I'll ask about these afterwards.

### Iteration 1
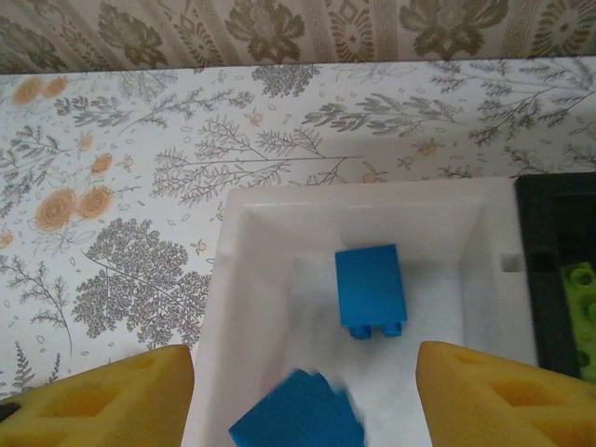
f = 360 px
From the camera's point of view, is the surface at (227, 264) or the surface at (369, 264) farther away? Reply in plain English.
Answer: I'd go with the surface at (369, 264).
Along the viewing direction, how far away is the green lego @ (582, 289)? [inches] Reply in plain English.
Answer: Around 6.4 inches.
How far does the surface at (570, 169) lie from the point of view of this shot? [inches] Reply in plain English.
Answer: That's 8.2 inches.

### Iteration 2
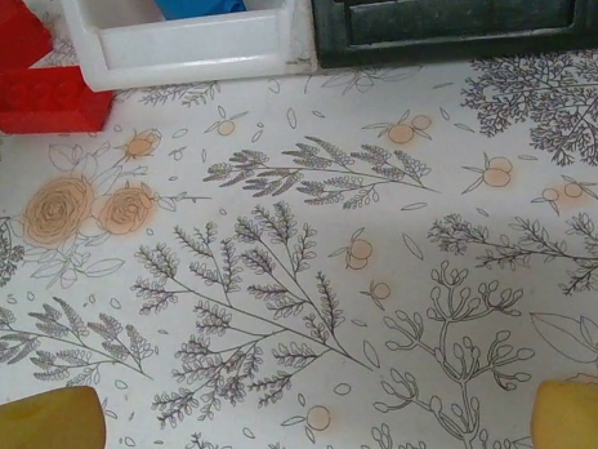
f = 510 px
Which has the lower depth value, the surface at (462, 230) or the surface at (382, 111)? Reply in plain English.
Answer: The surface at (462, 230) sits closer.
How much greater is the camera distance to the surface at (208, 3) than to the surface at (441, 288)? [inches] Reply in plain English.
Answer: About 2.2 inches further away.
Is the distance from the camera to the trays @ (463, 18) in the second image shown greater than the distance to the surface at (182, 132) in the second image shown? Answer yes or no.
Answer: No.
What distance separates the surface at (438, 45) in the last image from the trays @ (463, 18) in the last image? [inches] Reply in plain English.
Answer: 0.6 inches
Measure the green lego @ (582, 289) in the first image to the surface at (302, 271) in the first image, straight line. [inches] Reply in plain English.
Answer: Somewhere around 5.6 inches.
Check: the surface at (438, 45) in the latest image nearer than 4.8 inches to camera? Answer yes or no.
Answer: No.
